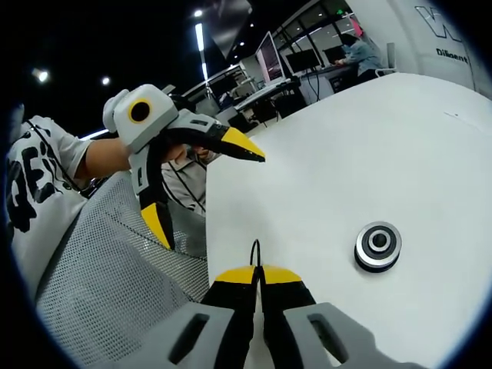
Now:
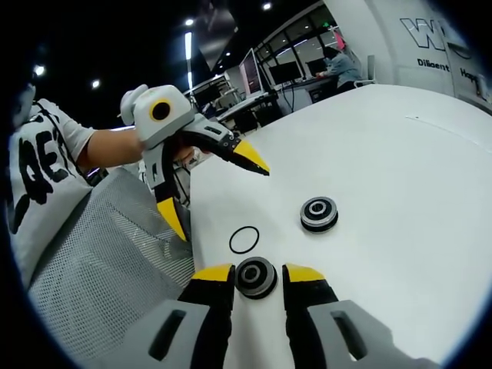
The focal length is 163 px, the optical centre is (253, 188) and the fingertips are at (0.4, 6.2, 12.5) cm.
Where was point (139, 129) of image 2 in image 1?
[121, 134]
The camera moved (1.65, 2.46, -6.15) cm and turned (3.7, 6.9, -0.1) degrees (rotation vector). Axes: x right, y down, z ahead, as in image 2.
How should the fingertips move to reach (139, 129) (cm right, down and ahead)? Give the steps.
Same point in image 1: (121, 134)
Lens distortion: significant, but it mostly cancels in the depth
With the camera's turn undone = (121, 134) rotated by (-3.7, -6.9, 0.1) degrees = (88, 140)
Parallax in x = 88 - 139 = -51 px
Pixels from centre = 88 - 253 = -165 px
Depth = (focal length × move right - pixels from centre × move ahead) / parallax = (163 × 1.65 - (-165) × (-6.15)) / (-51) = (268.95 - 1014.75) / (-51) = -745.8 / (-51) = 14.6 cm
Right of the camera ≈ -13.3 cm
Down from the camera ≈ -6.9 cm
From the fingertips = (right, down, depth) - fingertips = (-13.3, -6.9, 14.6) - (0.4, 6.2, 12.5) = (-13.7, -13.1, 2.1) cm
Between the fingers? no
